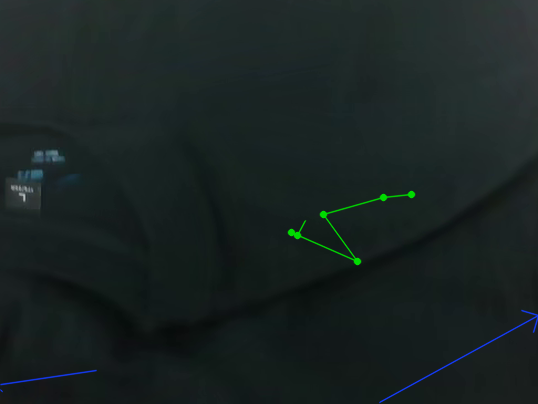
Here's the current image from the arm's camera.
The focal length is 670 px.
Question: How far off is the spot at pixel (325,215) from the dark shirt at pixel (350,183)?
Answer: Around 2 cm.

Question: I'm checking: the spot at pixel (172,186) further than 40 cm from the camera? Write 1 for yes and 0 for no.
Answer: 0

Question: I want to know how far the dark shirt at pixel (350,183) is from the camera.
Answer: Approximately 28 cm.

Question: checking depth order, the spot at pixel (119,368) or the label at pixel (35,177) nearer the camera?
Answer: The spot at pixel (119,368) is nearer.

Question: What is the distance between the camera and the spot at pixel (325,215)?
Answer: Estimated at 28 cm.

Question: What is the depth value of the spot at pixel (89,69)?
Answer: Looks like 37 cm.

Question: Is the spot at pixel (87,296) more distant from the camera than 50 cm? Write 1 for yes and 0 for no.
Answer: 0

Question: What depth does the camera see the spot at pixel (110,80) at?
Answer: Estimated at 36 cm.

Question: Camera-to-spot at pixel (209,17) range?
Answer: 36 cm from the camera.

